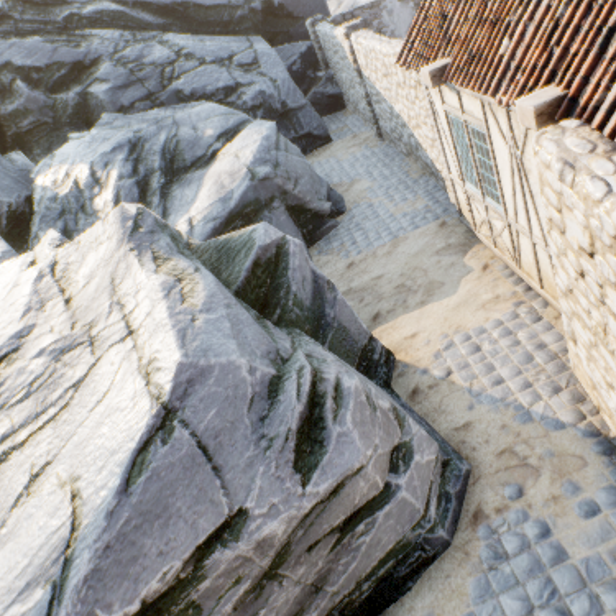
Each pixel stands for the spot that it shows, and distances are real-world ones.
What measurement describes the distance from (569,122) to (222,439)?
3962 mm

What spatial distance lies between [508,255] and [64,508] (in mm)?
6816

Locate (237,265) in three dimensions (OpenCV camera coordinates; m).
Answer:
(-0.75, -0.48, 6.00)

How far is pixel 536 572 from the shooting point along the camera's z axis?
14.9 ft

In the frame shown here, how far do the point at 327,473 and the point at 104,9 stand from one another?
793 inches

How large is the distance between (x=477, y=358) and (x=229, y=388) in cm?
412

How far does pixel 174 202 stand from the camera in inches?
448

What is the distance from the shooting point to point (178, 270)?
5.09m

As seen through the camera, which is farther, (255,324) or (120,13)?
(120,13)

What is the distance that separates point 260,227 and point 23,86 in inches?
543

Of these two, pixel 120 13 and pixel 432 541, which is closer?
pixel 432 541

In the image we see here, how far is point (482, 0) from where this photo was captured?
22.4 feet

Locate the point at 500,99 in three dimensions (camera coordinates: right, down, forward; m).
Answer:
(2.25, -2.43, 5.82)

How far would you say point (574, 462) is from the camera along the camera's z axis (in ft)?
17.0

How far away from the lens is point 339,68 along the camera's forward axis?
59.7 ft

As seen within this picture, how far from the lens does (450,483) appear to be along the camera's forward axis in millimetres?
5370

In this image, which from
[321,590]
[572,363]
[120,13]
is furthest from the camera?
[120,13]

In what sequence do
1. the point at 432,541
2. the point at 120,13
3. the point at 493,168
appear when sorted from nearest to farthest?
the point at 432,541, the point at 493,168, the point at 120,13

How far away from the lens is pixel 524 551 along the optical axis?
15.5 feet

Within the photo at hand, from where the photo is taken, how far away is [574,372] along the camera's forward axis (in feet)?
19.7

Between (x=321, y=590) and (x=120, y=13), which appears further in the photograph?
(x=120, y=13)

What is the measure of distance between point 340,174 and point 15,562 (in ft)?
40.9

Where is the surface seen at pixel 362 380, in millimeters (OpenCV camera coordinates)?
(494, 627, 4573)
